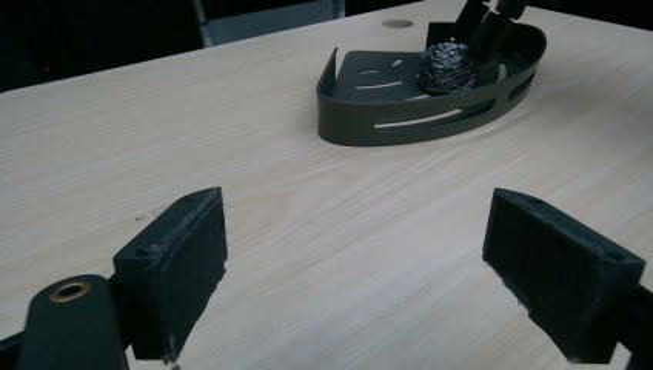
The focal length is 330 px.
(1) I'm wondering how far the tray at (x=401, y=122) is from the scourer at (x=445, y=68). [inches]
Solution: roughly 3.5 inches
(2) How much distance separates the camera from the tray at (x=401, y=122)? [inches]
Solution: roughly 11.2 inches
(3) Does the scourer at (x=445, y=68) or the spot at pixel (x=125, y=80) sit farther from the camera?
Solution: the spot at pixel (x=125, y=80)
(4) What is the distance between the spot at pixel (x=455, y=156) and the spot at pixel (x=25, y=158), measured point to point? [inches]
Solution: roughly 14.4 inches
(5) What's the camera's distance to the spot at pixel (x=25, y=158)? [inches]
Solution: roughly 11.4 inches
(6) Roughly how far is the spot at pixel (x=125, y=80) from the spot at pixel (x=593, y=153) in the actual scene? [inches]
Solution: roughly 19.2 inches
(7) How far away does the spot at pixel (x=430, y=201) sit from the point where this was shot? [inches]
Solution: roughly 9.1 inches
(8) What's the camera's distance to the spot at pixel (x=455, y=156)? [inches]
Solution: roughly 10.6 inches
